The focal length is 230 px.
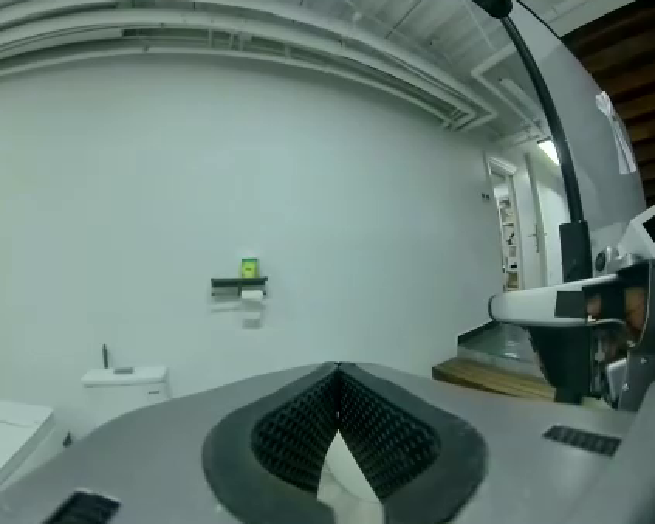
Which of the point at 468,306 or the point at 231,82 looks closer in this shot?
the point at 231,82

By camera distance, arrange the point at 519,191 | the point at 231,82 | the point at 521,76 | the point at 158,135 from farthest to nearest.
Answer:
the point at 519,191, the point at 521,76, the point at 231,82, the point at 158,135

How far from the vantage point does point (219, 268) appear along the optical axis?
3.975 feet

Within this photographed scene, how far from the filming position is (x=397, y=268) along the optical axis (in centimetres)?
170.8

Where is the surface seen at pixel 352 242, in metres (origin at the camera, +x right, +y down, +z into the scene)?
(0.166, -0.130, 1.555)

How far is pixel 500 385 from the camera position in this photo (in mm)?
1361

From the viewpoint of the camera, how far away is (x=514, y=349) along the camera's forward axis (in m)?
1.703

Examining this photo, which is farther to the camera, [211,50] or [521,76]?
[521,76]

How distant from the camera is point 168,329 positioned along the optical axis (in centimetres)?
108.6

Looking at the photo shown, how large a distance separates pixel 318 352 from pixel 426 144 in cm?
201.5

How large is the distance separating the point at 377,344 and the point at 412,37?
7.912 ft

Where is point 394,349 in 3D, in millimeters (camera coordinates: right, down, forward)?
(497, 664, 1675)

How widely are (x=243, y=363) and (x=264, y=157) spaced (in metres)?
1.218

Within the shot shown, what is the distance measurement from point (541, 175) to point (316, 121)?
112.89 inches

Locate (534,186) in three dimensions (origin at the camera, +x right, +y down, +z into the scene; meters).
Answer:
(2.456, -0.871, 2.131)

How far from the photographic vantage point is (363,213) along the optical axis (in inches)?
63.04

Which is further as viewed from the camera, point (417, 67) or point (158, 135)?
point (417, 67)

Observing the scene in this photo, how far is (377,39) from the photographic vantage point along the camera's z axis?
113.6 cm

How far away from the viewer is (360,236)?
1.583m

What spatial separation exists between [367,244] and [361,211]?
0.233 m

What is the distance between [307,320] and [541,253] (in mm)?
2708

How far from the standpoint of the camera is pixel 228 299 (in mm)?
1226

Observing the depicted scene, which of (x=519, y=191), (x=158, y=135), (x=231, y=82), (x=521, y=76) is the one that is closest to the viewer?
(x=158, y=135)
